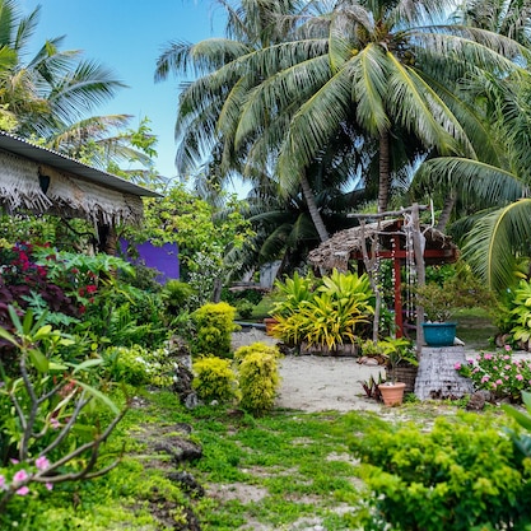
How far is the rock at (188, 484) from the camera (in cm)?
394.5
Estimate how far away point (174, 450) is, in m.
4.596
